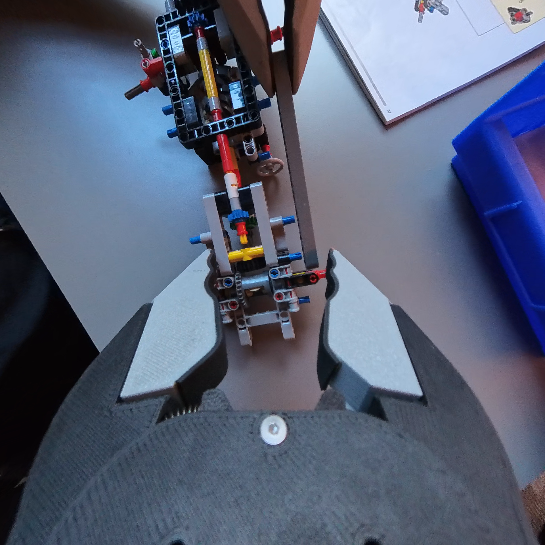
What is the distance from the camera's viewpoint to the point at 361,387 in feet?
0.21

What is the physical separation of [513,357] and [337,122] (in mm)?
250

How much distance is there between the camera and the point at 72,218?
0.19 meters

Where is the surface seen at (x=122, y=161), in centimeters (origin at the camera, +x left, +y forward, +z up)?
(12.9, 19.6, 9.5)

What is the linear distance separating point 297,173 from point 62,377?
0.26 meters

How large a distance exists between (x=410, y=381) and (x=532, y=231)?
16.7cm

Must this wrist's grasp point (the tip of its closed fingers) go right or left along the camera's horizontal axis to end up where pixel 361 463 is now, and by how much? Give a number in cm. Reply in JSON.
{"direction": "right", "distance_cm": 1.8}

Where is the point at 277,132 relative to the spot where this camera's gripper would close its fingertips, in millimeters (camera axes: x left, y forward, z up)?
(-5, 48, 109)

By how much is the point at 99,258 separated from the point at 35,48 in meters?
0.20

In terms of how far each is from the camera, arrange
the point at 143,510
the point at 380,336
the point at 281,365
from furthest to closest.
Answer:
the point at 281,365 → the point at 380,336 → the point at 143,510

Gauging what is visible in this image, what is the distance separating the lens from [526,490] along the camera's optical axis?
0.612ft

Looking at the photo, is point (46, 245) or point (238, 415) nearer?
point (238, 415)

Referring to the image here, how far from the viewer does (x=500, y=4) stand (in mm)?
211

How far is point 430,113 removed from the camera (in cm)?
20.6

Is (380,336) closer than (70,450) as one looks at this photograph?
No

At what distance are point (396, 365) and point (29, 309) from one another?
0.851 feet

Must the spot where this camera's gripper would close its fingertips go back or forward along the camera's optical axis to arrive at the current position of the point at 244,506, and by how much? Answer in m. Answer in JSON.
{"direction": "back", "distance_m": 0.113}

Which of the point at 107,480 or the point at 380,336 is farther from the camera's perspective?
the point at 380,336

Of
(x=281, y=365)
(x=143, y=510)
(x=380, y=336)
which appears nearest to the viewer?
(x=143, y=510)

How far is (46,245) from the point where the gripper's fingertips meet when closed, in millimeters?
190

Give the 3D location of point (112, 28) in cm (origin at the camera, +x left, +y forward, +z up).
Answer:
(14.3, 20.4, 21.8)

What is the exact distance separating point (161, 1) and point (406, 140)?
255 mm

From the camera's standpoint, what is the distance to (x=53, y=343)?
194 millimetres

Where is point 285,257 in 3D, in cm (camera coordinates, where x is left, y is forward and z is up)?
(-0.8, 15.0, 1.0)

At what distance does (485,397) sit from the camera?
0.19m

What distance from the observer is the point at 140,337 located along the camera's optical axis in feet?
0.25

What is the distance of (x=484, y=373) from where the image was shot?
0.19 meters
